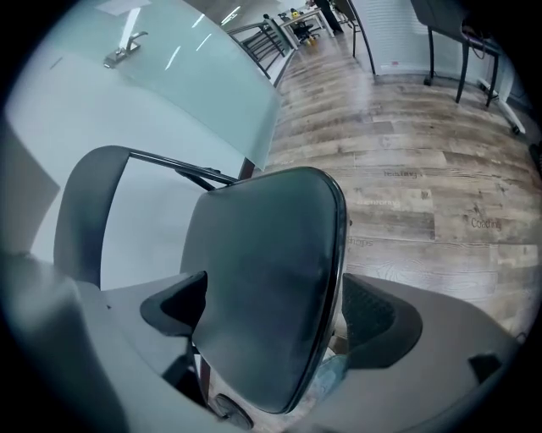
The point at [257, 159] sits 31.4 in from the camera.
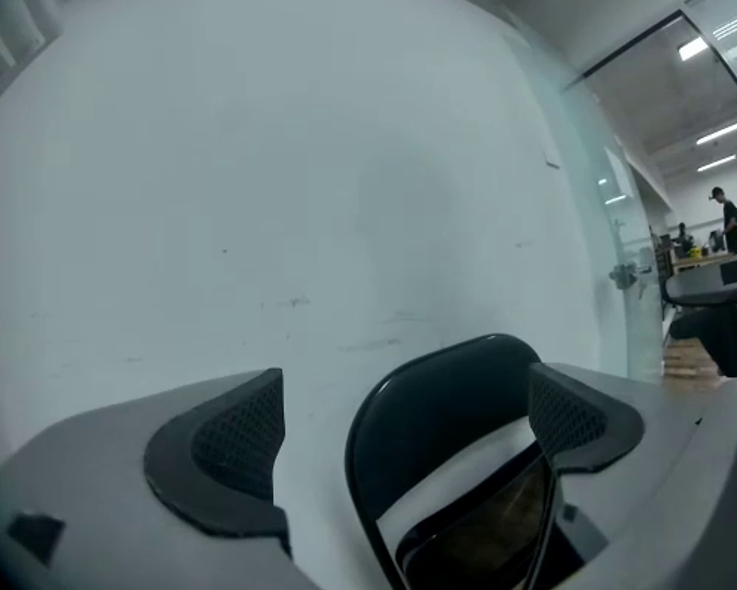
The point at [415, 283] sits 14.9 in from the camera.
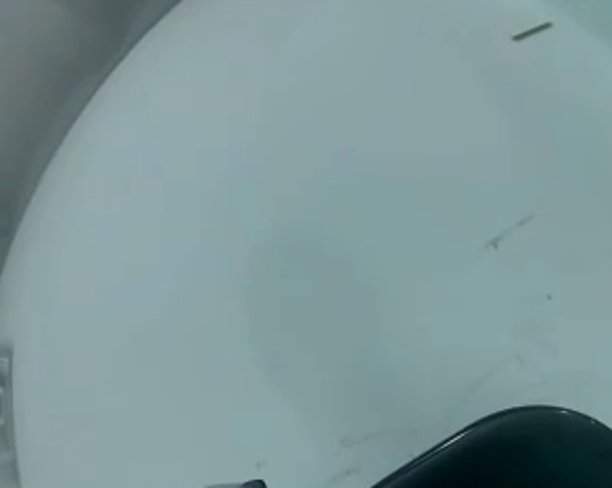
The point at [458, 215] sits 15.6 in from the camera.
